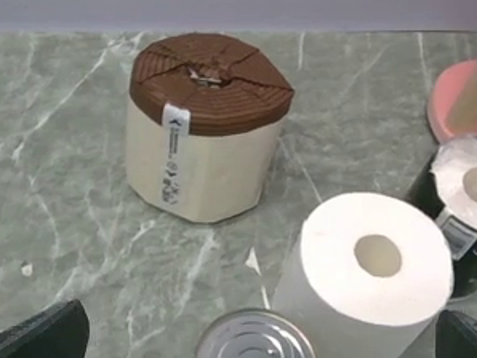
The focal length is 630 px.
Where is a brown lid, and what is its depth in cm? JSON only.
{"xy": [215, 75], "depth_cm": 47.1}
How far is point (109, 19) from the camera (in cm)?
63.3
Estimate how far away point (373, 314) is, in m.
0.403
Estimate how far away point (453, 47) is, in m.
0.748
